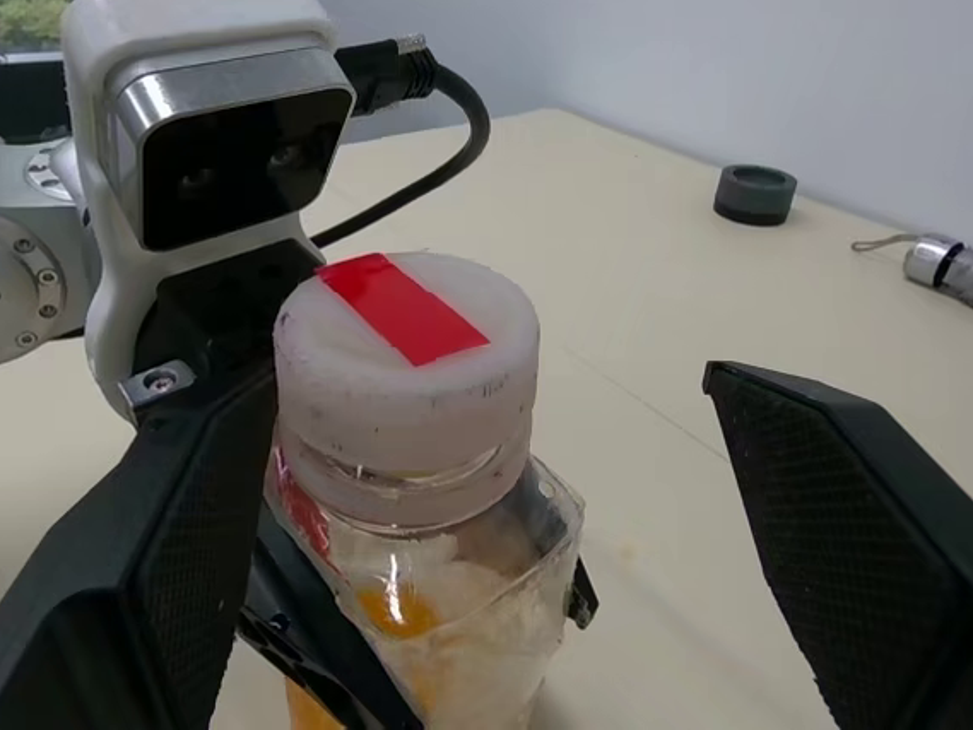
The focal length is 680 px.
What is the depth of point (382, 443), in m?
0.10
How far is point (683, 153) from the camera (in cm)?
76.5
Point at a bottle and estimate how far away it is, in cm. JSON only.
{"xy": [407, 482], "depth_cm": 9.9}
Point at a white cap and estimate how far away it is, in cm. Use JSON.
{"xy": [377, 412], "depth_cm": 9.3}
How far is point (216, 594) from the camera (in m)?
0.07
